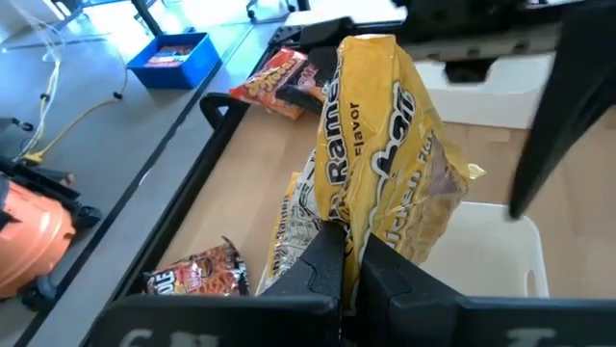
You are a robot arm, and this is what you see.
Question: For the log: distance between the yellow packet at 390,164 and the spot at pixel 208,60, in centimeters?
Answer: 265.2

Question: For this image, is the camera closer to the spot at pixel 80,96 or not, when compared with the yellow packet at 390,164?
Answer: No.

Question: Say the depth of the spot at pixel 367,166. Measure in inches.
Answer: 3.4

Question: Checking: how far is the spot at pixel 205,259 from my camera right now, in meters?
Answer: 0.325

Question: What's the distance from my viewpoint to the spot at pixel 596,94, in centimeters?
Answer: 12.3

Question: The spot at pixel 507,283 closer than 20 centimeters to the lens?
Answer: No.

